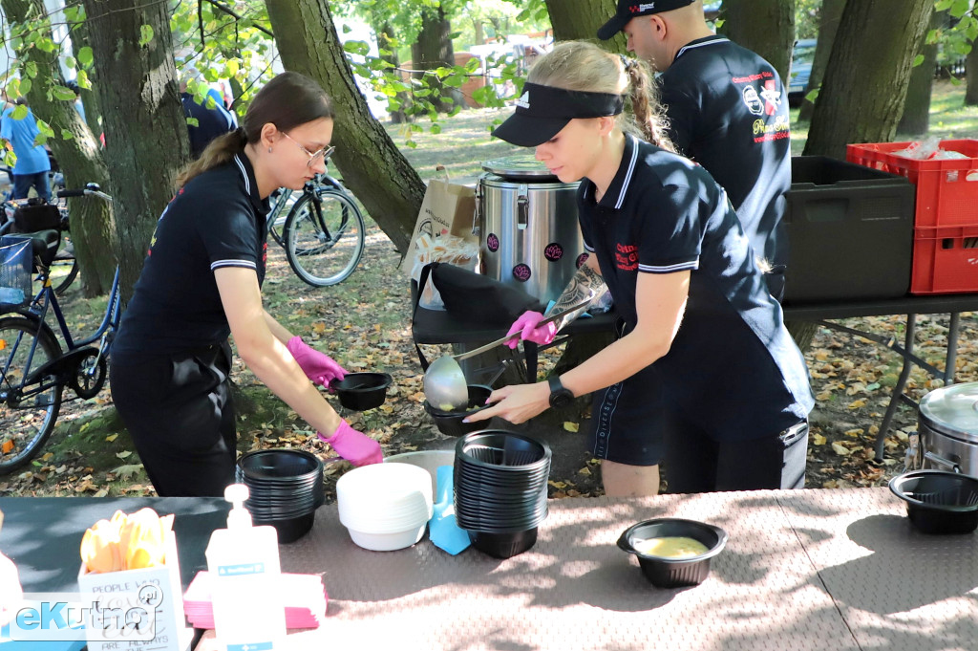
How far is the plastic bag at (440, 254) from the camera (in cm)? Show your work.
Endpoints: (442, 235), (442, 309)
True size ≈ 30.2 cm
Apparent size = 309 - 235 = 74 px
Focal length ≈ 890 px
Distance from the camera = focal length · true size / apparent size = 890 · 30.2 / 74 = 363.2 cm
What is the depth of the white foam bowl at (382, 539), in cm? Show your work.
Endpoints: (349, 534), (425, 530)
True size ≈ 15.5 cm
Apparent size = √((425 - 349)² + (534 - 530)²) = 76 px
Distance from the camera = focal length · true size / apparent size = 890 · 15.5 / 76 = 181.5 cm
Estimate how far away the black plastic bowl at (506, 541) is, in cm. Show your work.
Endpoints: (470, 542), (537, 539)
True size ≈ 13.0 cm
Apparent size = √((537 - 470)² + (542 - 539)²) = 67 px
Distance from the camera = focal length · true size / apparent size = 890 · 13.0 / 67 = 172.7 cm
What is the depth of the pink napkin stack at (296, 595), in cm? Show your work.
Endpoints: (183, 599), (327, 599)
True size ≈ 24.9 cm
Apparent size = 327 - 183 = 144 px
Distance from the camera = focal length · true size / apparent size = 890 · 24.9 / 144 = 153.9 cm
